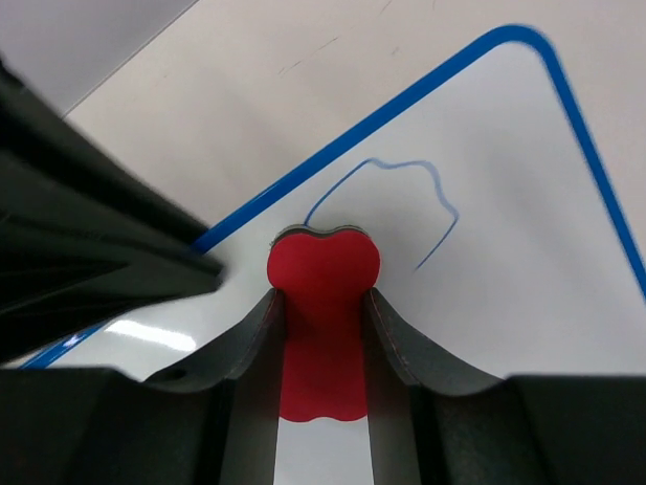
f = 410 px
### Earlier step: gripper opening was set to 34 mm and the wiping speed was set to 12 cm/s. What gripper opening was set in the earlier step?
The gripper opening was set to 34 mm.

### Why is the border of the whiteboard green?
The border of the whiteboard is actually blue, not green.

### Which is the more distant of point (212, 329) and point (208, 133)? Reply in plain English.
Looks like point (208, 133).

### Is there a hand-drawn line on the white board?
Yes, there is.

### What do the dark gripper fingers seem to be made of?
They seem to be made of black plastic or rubber.

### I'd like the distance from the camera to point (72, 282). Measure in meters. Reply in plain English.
0.114 m from the camera.

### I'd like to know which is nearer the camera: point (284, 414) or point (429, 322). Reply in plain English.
It looks like point (284, 414) is nearer.

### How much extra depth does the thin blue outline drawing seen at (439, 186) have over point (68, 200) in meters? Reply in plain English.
Around 0.061 m deeper.

